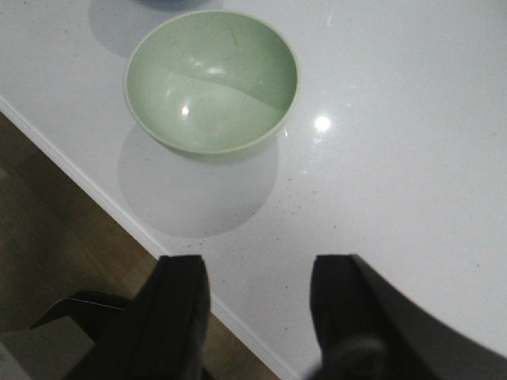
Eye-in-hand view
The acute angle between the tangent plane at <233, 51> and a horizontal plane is 62°.
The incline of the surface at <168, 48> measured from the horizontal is 70°.
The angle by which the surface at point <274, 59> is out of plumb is 21°.
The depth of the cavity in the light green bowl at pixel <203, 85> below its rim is 53 mm.
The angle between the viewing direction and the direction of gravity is 24°.
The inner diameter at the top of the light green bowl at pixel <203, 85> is 123 mm.
